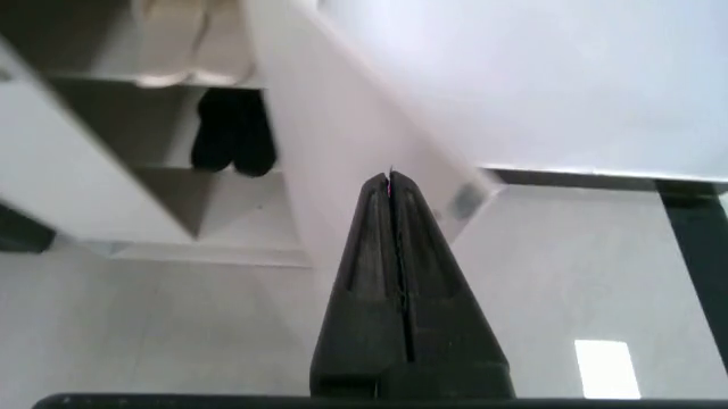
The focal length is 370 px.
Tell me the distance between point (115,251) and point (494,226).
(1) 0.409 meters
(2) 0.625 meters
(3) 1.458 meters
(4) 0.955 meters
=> 4
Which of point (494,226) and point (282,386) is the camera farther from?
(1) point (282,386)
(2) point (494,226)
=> 2
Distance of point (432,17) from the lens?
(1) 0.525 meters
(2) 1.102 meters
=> 1
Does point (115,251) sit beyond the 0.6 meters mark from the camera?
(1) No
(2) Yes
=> 2
